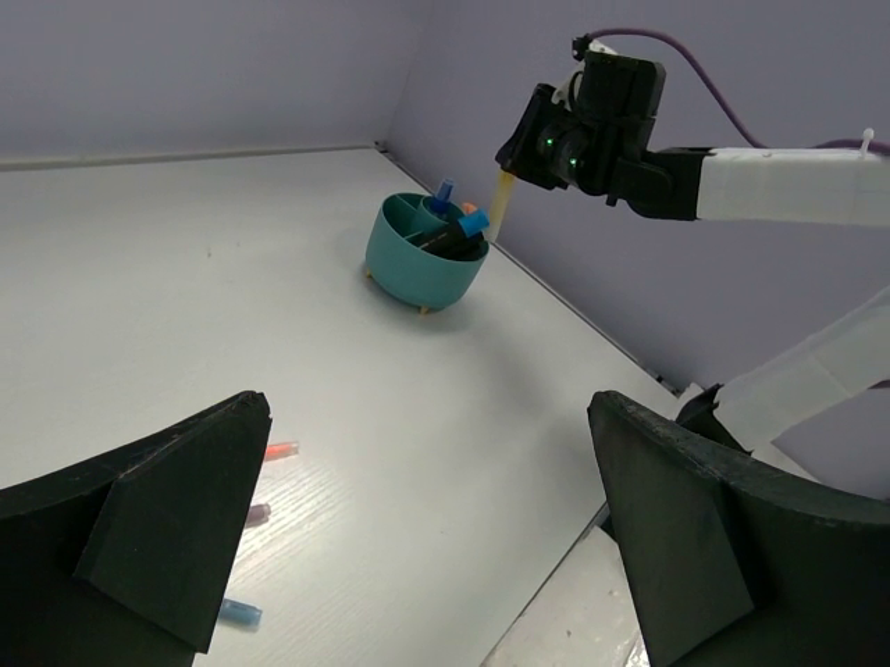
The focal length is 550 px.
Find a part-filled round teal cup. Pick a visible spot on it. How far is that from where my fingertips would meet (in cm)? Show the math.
Where the fingertips would meet: pixel (427, 400), depth: about 14.9 cm
Part-filled round teal cup: pixel (422, 278), depth: about 66.4 cm
Ahead = object depth - fingertip depth = 66.4 - 14.9 = 51.5 cm
Right of the fingertips: about -2.7 cm
Down from the fingertips: about -9.3 cm
Straight-line distance = sqrt(ahead^2 + right^2 + down^2) = sqrt(51.5^2 + (-2.7)^2 + (-9.3)^2) = 52.4 cm
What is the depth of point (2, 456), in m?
0.384
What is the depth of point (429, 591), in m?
0.442
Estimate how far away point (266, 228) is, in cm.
70.6
